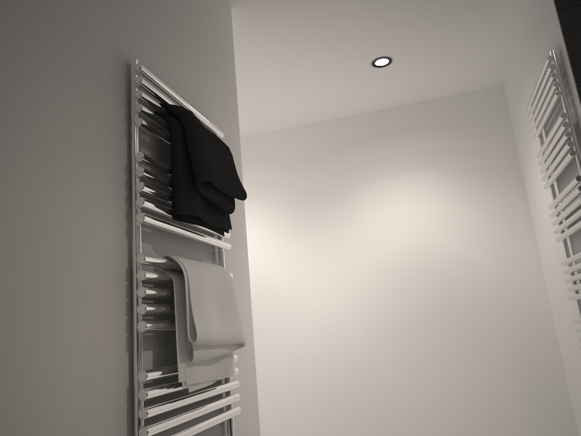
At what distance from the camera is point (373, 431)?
273cm

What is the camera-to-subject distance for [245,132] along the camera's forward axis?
328cm

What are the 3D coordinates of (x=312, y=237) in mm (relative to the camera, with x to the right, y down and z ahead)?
(133, 217, 3071)

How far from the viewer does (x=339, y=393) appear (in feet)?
9.28

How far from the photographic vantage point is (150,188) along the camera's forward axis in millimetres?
1119

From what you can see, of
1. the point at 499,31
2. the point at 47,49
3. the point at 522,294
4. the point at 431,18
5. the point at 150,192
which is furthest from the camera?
the point at 522,294

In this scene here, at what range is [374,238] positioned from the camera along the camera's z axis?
2.96 m

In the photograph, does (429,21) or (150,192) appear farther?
(429,21)

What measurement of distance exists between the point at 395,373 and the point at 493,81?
174 cm

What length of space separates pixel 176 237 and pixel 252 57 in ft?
4.48

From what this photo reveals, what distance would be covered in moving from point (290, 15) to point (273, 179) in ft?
4.23

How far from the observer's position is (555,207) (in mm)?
2087

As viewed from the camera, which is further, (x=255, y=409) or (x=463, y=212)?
(x=463, y=212)

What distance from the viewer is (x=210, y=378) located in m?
1.20

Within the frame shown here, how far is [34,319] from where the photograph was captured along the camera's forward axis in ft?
2.63

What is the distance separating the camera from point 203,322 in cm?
114

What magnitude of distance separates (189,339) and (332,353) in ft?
6.36

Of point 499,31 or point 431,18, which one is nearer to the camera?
point 431,18

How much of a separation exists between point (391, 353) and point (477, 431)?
1.85 feet

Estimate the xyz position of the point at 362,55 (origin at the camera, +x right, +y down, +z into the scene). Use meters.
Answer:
(0.35, -0.72, 2.48)

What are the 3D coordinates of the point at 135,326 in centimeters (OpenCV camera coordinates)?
(-32, 26, 103)

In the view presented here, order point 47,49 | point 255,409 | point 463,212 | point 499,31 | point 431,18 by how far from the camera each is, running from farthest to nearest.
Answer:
point 463,212 → point 499,31 → point 431,18 → point 255,409 → point 47,49

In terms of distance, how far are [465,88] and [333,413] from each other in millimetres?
2010
